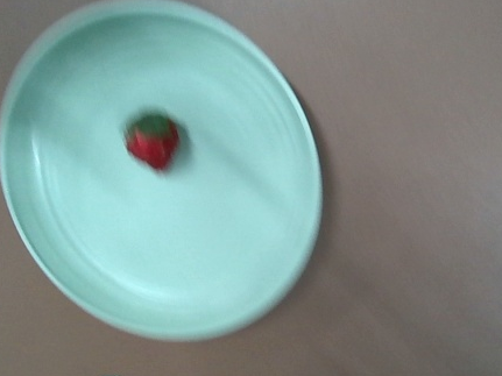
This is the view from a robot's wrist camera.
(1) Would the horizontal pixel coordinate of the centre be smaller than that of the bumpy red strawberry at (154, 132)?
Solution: no
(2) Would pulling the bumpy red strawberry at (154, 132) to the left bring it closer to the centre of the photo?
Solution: no
